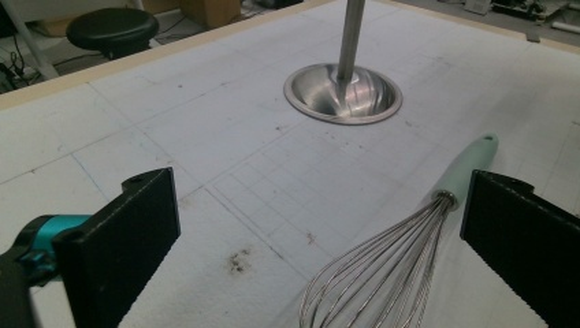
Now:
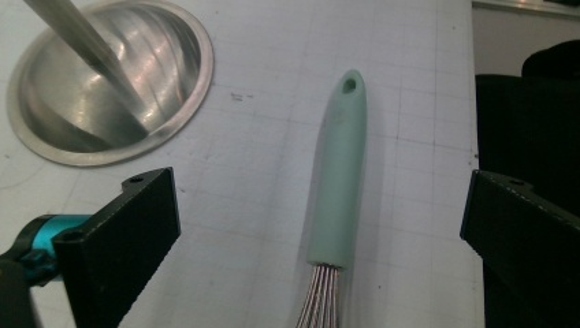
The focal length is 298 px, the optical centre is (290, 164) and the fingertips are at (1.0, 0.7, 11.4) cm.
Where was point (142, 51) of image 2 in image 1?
[363, 85]
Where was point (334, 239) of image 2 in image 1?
[456, 184]
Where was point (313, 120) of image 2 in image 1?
[454, 151]
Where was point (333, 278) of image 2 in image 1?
[444, 209]
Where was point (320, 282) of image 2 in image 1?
[430, 209]
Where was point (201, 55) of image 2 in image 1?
[395, 100]
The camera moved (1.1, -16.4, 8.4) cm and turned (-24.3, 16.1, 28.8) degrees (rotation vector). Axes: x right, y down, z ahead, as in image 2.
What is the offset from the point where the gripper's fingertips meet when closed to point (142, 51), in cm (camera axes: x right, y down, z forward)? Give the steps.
Match in image 1: (363, 85)
Lens distortion: small
Corrected for the turn = (363, 85) rotated by (24.3, -16.1, -28.8) degrees = (192, -83)
Shift in y = -83 - 51 = -134 px
Pixels from centre = -83 - 164 = -247 px
Depth = (focal length · move down - pixels from centre · move ahead) / shift = (298 · (-16.4) - (-247) · 8.4) / (-134) = (-4887.2 - (-2074.8)) / (-134) = -2812.4 / (-134) = 21.0 cm
Right of the camera = (x - centre x) · depth / focal length = (142 - 290) · 21.0 / 298 = -10.4 cm
Down from the camera = (y - centre y) · depth / focal length = (51 - 164) · 21.0 / 298 = -8.0 cm
Offset = (right, down, depth) - fingertips = (-10.4, -8.0, 21.0) - (1.0, 0.7, 11.4) = (-11.4, -8.7, 9.6) cm
Between the fingers? no
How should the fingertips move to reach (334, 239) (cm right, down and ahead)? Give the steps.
Match in image 1: (456, 184)
Lens distortion: small
Corrected for the turn = (456, 184) rotated by (24.3, -16.1, -28.8) degrees = (331, -3)
Shift in y = -3 - 239 = -242 px
Pixels from centre = -3 - 164 = -167 px
Depth = (focal length · move down - pixels from centre · move ahead) / shift = (298 · (-16.4) - (-167) · 8.4) / (-242) = (-4887.2 - (-1402.8)) / (-242) = -3484.4 / (-242) = 14.4 cm
Right of the camera = (x - centre x) · depth / focal length = (334 - 290) · 14.4 / 298 = 2.1 cm
Down from the camera = (y - centre y) · depth / focal length = (239 - 164) · 14.4 / 298 = 3.6 cm
Offset = (right, down, depth) - fingertips = (2.1, 3.6, 14.4) - (1.0, 0.7, 11.4) = (1.1, 2.9, 3.0) cm
Between the fingers? no
